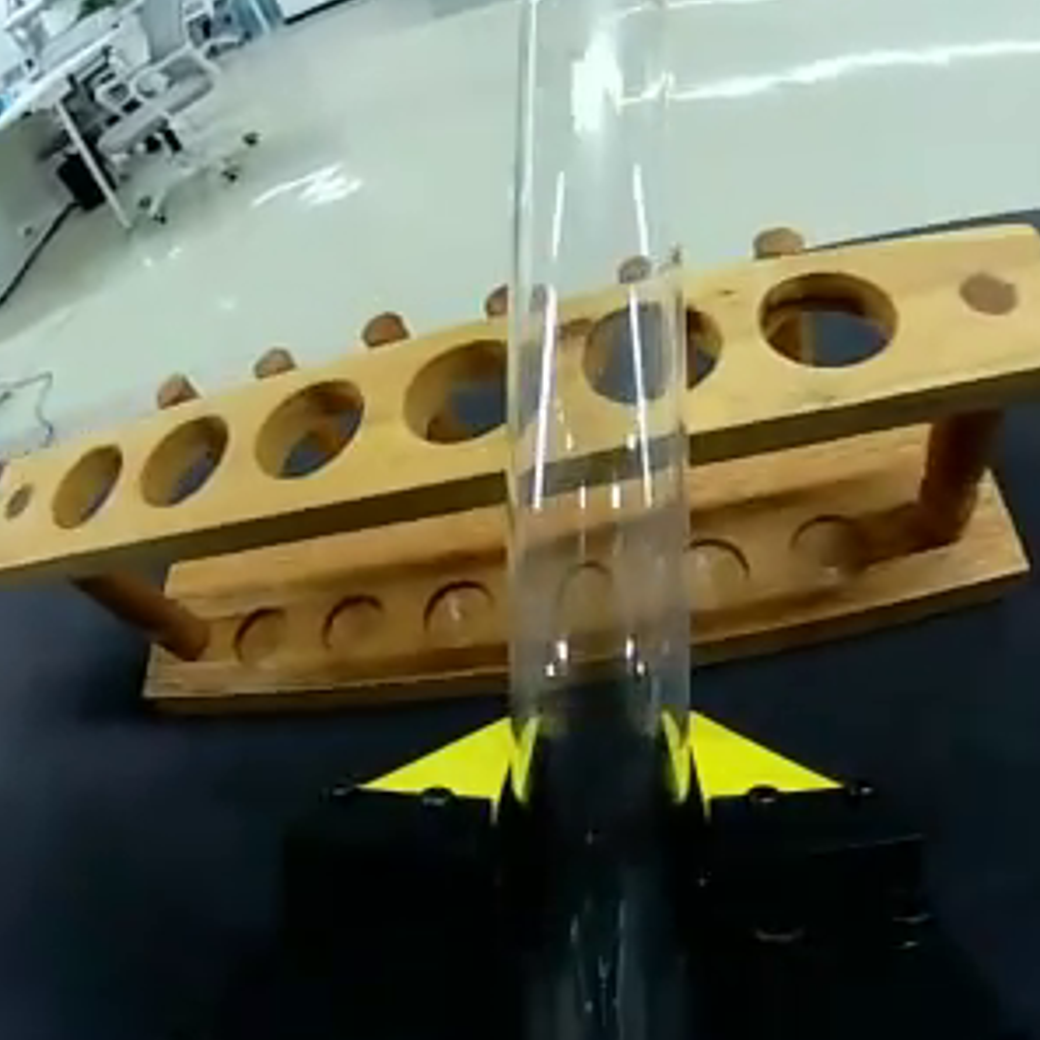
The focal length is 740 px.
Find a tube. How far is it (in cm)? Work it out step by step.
Position in the image: (593, 313)
Opposite edges: (510, 627), (689, 629)
Apparent span = √((689 - 510)² + (629 - 627)²) = 179 px
Actual span ≈ 2.3 cm
Distance = focal length · actual span / apparent span = 740 · 2.3 / 179 = 9.5 cm
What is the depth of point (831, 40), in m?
2.204
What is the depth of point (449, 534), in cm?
18.5
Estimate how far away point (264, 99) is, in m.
2.982
